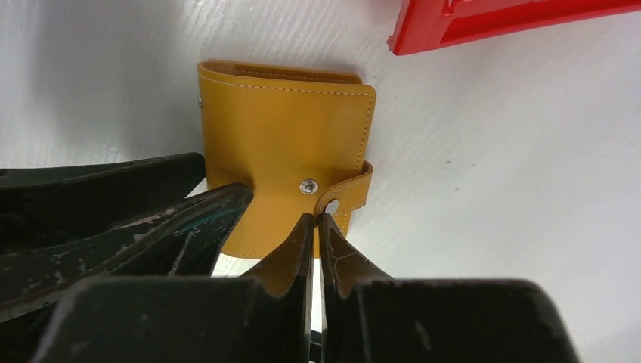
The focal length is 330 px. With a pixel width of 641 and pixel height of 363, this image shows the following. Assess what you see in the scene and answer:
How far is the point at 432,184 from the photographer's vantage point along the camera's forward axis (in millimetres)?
189

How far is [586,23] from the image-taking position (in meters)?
0.144

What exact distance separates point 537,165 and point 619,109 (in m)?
0.046

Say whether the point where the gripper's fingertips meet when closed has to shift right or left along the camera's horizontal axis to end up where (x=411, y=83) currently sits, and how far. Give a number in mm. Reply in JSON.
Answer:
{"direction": "right", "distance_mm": 46}

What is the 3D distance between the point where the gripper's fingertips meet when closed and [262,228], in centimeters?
4.0

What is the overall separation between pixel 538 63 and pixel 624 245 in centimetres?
16.7

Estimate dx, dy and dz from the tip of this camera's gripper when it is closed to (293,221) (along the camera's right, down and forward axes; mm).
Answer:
(-12, 4, 26)

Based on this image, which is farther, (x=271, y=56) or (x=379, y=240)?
(x=379, y=240)

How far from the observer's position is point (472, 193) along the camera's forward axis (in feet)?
0.637

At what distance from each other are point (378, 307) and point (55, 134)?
189mm

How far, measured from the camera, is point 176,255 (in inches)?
4.78

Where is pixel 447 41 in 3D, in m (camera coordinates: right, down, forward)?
(0.044, -0.048, 0.112)

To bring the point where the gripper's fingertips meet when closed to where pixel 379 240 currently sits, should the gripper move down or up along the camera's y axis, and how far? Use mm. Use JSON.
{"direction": "down", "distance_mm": 20}

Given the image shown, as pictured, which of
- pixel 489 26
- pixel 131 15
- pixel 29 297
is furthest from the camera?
pixel 131 15

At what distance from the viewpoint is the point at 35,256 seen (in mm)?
84

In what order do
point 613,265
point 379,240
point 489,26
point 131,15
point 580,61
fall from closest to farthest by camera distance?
point 489,26 < point 131,15 < point 580,61 < point 379,240 < point 613,265

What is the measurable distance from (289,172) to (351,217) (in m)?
0.059

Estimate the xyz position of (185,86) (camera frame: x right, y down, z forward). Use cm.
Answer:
(-6.1, -4.4, 15.0)

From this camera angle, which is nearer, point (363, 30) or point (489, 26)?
point (489, 26)

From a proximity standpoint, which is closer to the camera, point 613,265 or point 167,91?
point 167,91

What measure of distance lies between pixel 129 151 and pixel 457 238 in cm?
20.1

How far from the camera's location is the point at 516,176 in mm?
189

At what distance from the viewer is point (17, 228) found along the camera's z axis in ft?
0.363

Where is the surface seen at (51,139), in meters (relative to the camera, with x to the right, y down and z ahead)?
(-0.133, -0.021, 0.160)

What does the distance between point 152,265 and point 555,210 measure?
0.228 meters

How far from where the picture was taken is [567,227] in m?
0.214

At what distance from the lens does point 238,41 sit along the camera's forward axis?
140 mm
